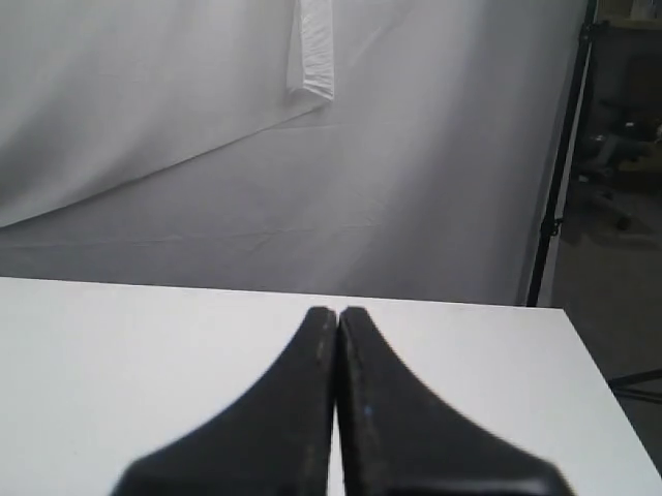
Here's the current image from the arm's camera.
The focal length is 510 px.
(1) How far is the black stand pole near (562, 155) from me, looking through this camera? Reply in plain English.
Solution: The camera is separated from the black stand pole near (562, 155) by 100.0cm.
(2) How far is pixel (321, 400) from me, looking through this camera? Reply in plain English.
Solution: The camera is separated from pixel (321, 400) by 7.5cm.
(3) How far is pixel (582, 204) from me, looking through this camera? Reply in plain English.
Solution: The camera is separated from pixel (582, 204) by 251.9cm.
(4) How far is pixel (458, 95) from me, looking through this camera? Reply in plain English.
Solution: The camera is separated from pixel (458, 95) by 97.6cm.
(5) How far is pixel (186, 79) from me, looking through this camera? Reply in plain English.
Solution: The camera is separated from pixel (186, 79) by 97.8cm.
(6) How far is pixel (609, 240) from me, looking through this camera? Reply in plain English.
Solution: The camera is separated from pixel (609, 240) by 226.4cm.
